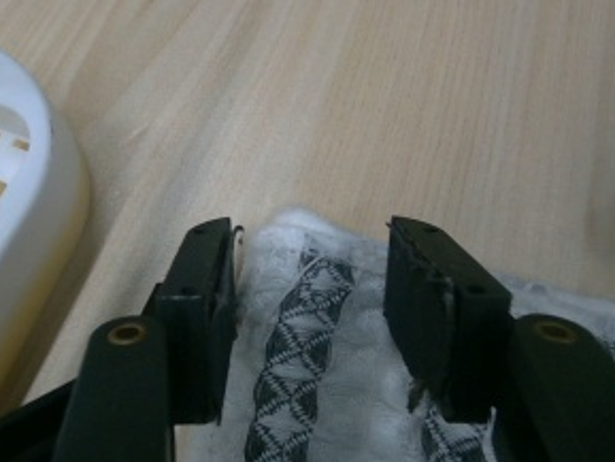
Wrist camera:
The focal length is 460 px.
(1) I'd like the distance from the camera to point (564, 288). Answer in a sentence.
Solution: I'd say 0.120m.
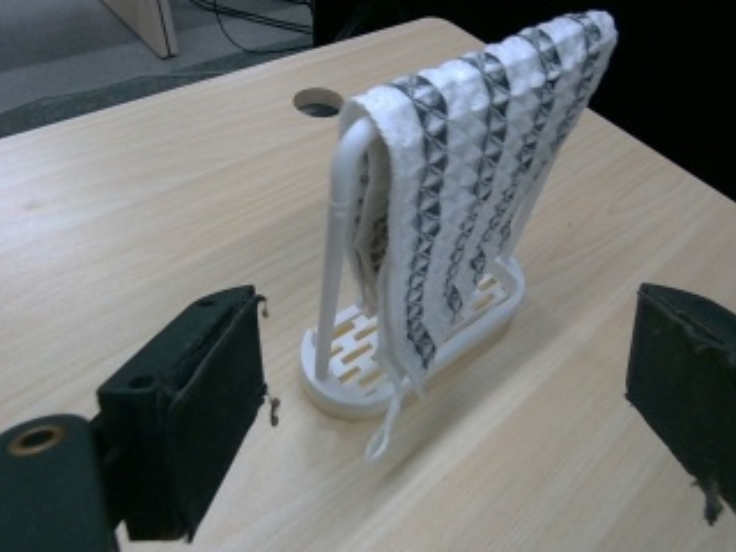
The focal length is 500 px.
(2) I'd like the distance from the camera to point (624, 514). Answer in a sentence.
Solution: I'd say 0.268m.
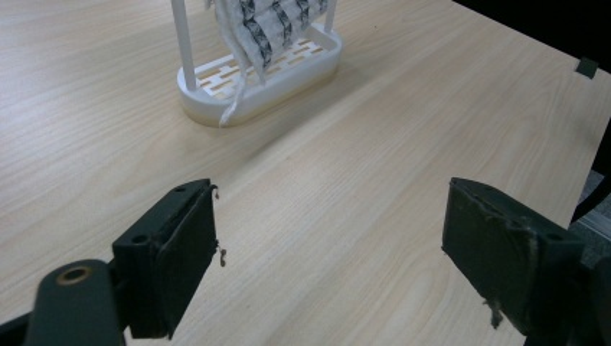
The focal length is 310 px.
(3) I'd like the distance from the camera to the cloth near (267, 22). Answer in a sentence.
Solution: I'd say 0.209m.
